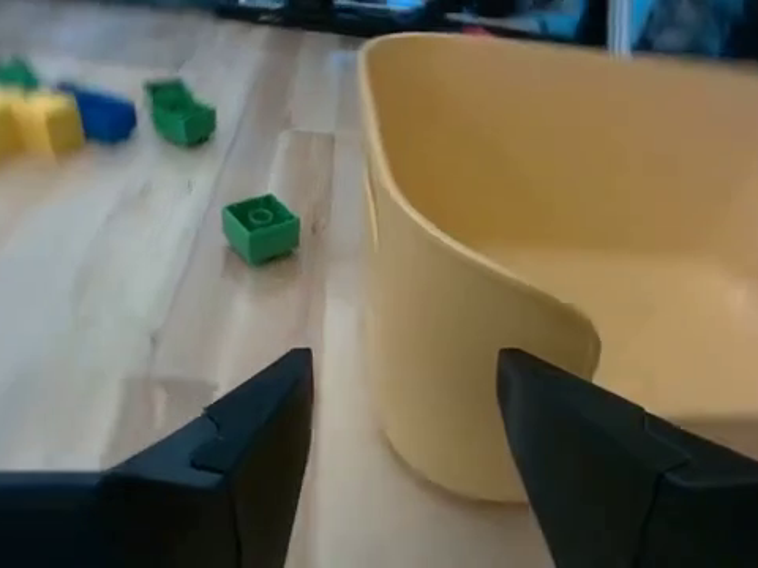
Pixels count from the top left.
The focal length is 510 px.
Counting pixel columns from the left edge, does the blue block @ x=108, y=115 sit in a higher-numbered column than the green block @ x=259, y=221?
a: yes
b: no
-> b
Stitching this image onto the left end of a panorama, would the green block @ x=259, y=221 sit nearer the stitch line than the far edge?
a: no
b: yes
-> a
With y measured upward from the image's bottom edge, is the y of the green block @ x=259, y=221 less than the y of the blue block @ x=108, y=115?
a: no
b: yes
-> b
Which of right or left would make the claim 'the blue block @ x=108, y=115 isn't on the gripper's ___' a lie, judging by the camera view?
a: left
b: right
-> a
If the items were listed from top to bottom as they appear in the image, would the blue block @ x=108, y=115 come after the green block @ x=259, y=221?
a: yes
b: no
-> b
